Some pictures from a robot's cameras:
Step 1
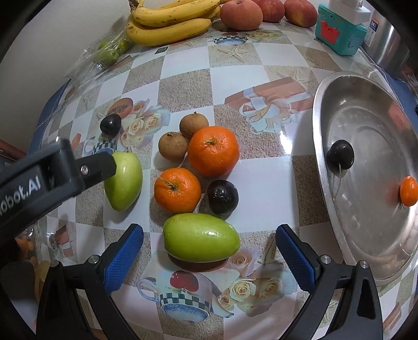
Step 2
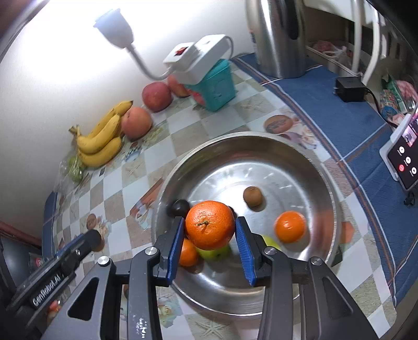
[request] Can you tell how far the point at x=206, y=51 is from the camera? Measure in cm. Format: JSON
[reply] {"result_cm": 18.9}
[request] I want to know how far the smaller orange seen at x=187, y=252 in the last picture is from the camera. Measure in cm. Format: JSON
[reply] {"result_cm": 17.3}
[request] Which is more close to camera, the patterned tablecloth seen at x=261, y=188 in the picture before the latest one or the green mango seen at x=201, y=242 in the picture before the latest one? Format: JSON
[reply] {"result": "green mango"}
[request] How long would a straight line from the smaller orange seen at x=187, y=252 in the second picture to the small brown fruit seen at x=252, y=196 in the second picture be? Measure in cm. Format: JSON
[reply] {"result_cm": 10.1}
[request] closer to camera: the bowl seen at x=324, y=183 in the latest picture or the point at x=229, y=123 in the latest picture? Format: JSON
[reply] {"result": "bowl seen at x=324, y=183 in the latest picture"}
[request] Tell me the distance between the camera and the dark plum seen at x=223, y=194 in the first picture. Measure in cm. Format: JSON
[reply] {"result_cm": 11.1}
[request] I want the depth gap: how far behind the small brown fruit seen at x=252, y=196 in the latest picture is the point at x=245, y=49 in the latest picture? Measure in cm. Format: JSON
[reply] {"result_cm": 16.7}
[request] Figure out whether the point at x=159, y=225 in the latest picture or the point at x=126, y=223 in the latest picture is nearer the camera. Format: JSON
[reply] {"result": "point at x=159, y=225 in the latest picture"}
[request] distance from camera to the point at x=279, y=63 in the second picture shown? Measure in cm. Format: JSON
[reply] {"result_cm": 25.2}
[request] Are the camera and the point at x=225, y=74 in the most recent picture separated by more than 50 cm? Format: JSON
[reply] {"result": false}
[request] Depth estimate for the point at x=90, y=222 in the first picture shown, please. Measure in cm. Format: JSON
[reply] {"result_cm": 15.5}
